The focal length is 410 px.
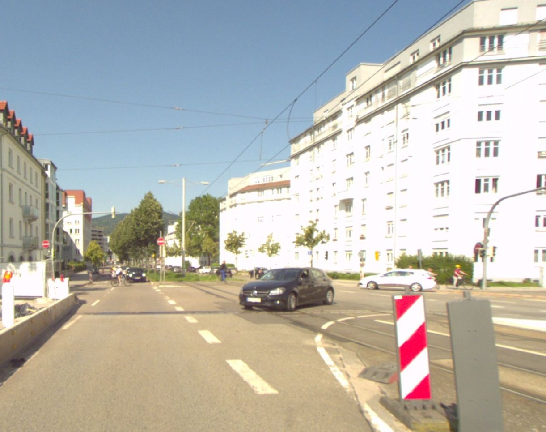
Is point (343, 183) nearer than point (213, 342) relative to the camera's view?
No

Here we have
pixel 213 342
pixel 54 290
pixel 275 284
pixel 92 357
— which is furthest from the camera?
pixel 54 290

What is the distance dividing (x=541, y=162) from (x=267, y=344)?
37.2 meters

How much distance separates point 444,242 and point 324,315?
28967mm

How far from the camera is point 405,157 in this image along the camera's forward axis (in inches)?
1760

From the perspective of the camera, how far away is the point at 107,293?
22.5 m

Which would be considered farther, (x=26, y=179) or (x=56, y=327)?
(x=26, y=179)

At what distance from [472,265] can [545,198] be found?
760 centimetres

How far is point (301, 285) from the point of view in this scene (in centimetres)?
1420

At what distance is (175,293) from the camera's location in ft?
73.5

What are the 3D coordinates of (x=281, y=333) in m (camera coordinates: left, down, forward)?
(-0.14, 2.77, 9.79)

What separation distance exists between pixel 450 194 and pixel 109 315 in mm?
33246

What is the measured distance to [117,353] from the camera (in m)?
7.04

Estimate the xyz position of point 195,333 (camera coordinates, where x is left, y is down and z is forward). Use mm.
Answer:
(1859, 2784, 9467)

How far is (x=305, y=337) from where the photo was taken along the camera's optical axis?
9403 millimetres

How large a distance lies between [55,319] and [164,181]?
134ft

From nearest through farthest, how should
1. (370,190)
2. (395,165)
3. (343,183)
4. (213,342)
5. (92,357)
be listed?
(92,357) < (213,342) < (395,165) < (370,190) < (343,183)

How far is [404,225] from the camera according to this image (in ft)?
146

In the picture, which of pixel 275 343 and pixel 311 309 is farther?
pixel 311 309

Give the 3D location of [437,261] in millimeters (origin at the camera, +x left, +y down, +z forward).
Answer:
(-12552, 3942, 38171)

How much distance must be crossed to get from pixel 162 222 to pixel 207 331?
119 ft

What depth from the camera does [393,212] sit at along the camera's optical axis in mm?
45710

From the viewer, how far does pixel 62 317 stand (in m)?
11.4
